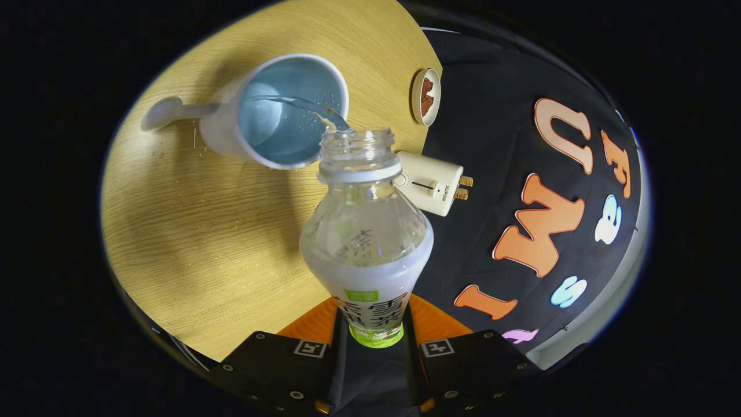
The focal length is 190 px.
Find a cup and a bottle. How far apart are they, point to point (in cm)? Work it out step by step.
Cup: pixel (263, 132), depth ~ 14.7 cm
Bottle: pixel (366, 233), depth ~ 6.6 cm
Gap in the image plane ~ 14.8 cm
Depth gap = 14.7 - 6.6 = 8.1 cm
Straight-line distance = sqrt(gap in the image plane**2 + depth gap**2) = sqrt(14.8**2 + 8.1**2) = 16.9 cm
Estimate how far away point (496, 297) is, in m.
0.57
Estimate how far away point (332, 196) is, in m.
0.07
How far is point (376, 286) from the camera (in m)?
0.07
